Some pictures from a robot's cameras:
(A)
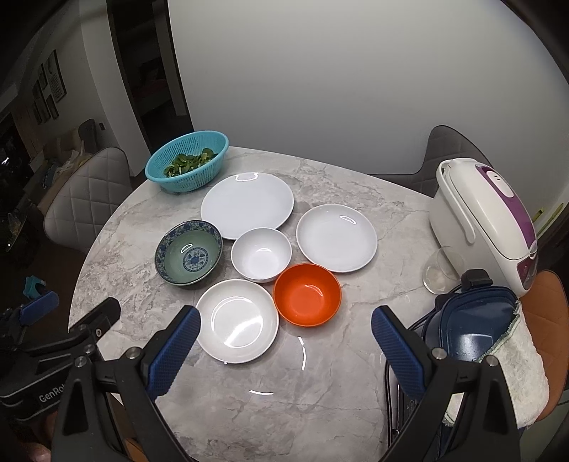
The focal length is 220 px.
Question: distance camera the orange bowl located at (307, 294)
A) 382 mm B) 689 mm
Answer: A)

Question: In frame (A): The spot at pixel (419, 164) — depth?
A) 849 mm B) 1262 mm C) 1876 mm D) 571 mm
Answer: A)

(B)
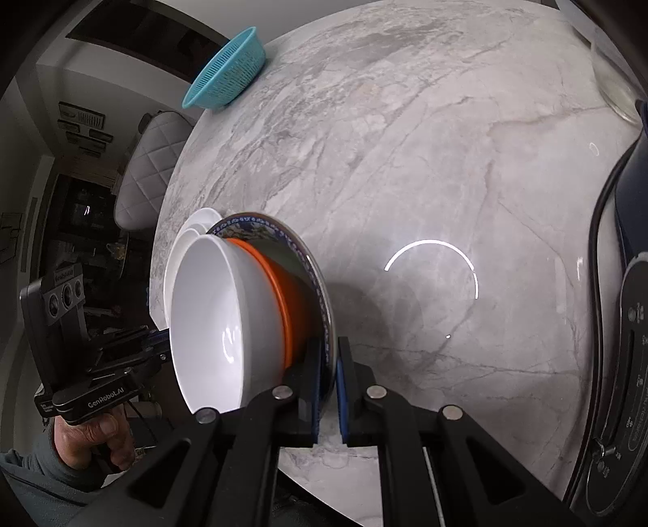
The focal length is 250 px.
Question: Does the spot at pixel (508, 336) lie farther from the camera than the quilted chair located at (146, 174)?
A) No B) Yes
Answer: A)

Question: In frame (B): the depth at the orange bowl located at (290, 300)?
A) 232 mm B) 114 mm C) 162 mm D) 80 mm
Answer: B)

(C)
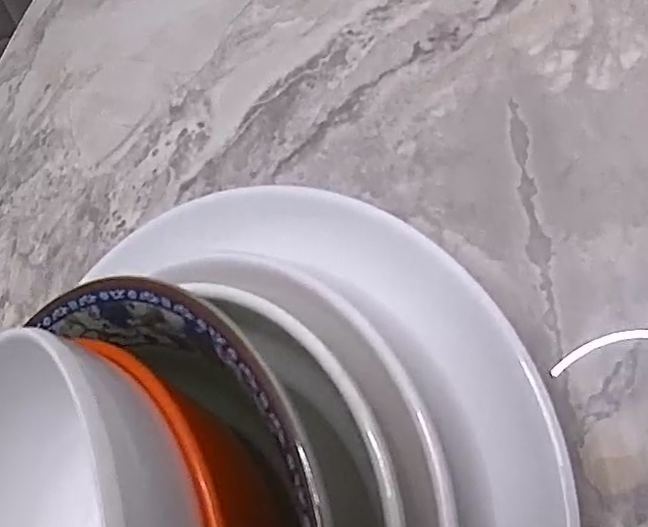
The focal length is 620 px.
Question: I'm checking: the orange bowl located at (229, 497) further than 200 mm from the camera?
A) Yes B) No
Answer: B)

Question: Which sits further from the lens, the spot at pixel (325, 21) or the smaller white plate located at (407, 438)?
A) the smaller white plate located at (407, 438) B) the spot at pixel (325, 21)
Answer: B)

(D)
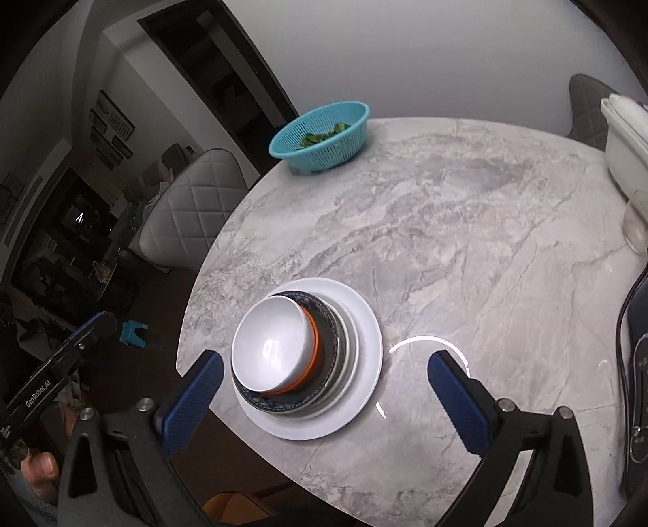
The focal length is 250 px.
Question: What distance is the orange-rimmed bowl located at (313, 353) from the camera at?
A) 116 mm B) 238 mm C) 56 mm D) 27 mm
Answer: B)

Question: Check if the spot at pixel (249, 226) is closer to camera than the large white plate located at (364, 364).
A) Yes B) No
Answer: B)

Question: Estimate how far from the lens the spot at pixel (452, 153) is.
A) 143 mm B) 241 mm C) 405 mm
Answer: C)

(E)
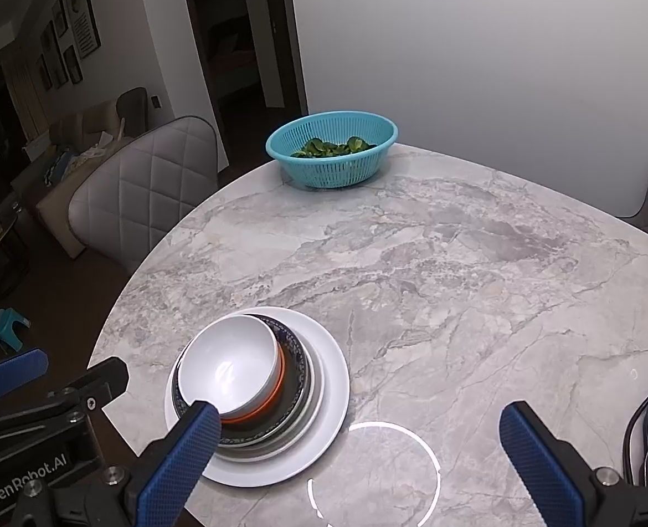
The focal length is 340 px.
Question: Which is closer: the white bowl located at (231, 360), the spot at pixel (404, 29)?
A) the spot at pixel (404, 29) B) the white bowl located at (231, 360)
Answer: B)

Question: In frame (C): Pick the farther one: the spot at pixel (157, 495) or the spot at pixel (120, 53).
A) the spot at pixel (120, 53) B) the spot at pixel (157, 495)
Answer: A)

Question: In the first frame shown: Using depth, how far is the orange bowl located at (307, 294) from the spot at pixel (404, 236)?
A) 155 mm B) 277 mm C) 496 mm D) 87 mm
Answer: B)

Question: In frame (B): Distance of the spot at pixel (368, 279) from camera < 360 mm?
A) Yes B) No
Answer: A)

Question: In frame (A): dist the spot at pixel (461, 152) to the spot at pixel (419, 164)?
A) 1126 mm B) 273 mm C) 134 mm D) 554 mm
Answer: B)

